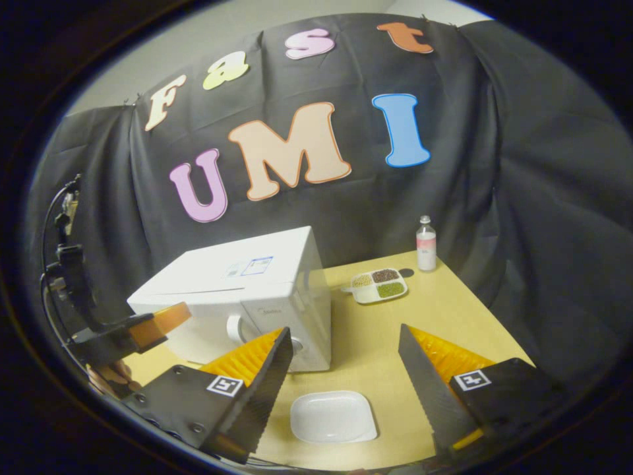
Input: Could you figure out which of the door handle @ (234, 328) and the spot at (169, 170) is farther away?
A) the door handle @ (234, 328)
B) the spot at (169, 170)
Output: B
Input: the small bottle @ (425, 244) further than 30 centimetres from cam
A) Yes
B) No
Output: A
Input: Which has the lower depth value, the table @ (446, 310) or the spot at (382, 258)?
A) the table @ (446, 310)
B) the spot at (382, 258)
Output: A
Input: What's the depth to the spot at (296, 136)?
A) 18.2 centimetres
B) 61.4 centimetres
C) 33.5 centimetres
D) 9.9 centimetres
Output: B
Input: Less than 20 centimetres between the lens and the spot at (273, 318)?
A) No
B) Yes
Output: A
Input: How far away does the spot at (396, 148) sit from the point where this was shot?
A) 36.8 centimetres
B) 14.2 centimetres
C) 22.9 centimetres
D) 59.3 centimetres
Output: D
